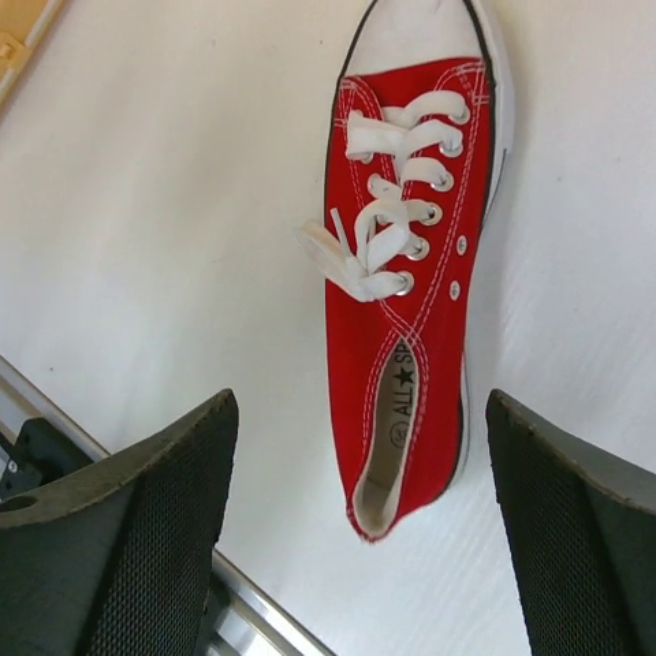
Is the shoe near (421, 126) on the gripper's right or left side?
right
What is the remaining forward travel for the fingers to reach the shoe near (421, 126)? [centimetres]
12.5
